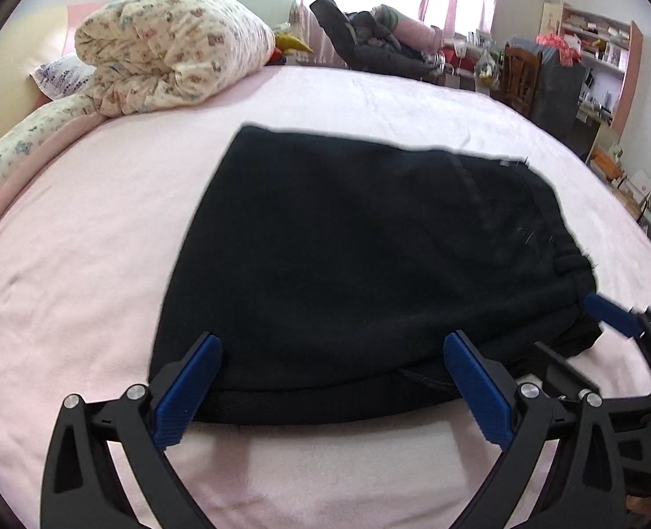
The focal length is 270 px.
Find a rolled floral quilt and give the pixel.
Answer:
(171,51)

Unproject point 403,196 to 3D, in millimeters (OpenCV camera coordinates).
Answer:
(55, -47, 180)

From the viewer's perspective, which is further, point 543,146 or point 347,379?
point 543,146

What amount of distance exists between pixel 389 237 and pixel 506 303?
0.082 m

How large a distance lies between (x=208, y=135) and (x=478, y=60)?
2.110m

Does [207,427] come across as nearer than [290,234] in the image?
Yes

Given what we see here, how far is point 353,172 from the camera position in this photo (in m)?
0.189

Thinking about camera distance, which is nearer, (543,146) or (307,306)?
(307,306)

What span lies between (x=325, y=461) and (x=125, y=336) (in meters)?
0.137

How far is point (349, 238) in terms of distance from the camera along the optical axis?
155 millimetres

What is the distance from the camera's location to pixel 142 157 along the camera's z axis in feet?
0.994

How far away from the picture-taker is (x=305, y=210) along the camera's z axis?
164mm

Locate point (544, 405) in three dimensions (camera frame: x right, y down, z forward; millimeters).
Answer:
(63, 41, 51)

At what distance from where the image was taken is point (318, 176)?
0.600ft

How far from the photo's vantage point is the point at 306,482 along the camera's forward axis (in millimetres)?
89

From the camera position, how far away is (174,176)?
0.871 ft

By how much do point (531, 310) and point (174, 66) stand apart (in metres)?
0.704

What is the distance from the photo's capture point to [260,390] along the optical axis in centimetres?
10.4

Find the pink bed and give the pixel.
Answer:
[92, 245]
